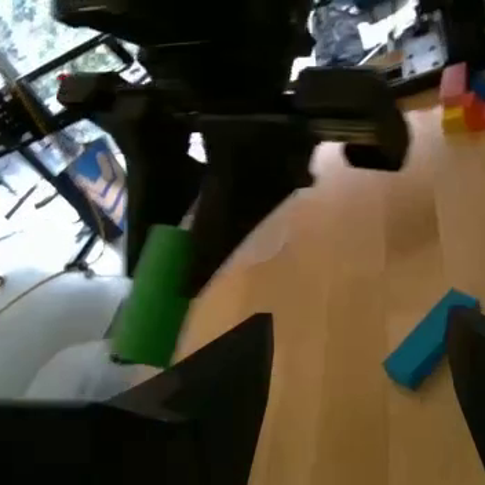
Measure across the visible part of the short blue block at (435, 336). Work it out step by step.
Real span: about 7.9 cm
Edges: (394, 382), (472, 296)
Span in pixels = sqrt((472 - 394)^2 + (382 - 296)^2) = 116 px
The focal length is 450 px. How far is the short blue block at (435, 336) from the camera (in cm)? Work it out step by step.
Distance = focal length * real span / span in pixels = 450 * 7.9 / 116 = 30.6 cm
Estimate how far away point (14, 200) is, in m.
3.684
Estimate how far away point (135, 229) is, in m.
0.217
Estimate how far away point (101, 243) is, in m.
2.741
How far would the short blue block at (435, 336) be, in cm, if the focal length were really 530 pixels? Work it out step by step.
Distance = focal length * real span / span in pixels = 530 * 7.9 / 116 = 36.1 cm
